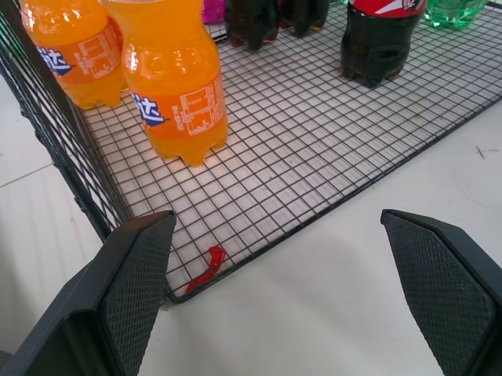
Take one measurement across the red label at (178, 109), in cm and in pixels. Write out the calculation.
Actual span ≈ 5.7 cm
Edge pixels: (141, 116), (224, 101)
Apparent span = √((224 − 141)² + (116 − 101)²) = 84 px
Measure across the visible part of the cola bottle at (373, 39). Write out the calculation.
Actual span ≈ 5.5 cm
Edge pixels: (344, 35), (409, 45)
Apparent span = √((409 − 344)² + (45 − 35)²) = 66 px
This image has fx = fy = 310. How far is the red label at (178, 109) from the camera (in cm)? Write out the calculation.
Depth = focal length × actual span ÷ apparent span = 310 × 5.7 ÷ 84 = 21.0 cm
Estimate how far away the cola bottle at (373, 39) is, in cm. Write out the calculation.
Depth = focal length × actual span ÷ apparent span = 310 × 5.5 ÷ 66 = 25.8 cm
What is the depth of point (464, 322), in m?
0.066
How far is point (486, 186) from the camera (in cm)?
21.1
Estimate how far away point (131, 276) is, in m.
0.070
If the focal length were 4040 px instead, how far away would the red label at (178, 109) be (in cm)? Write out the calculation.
Depth = focal length × actual span ÷ apparent span = 4040 × 5.7 ÷ 84 = 274.1 cm
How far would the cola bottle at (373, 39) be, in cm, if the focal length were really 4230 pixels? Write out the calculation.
Depth = focal length × actual span ÷ apparent span = 4230 × 5.5 ÷ 66 = 352.5 cm
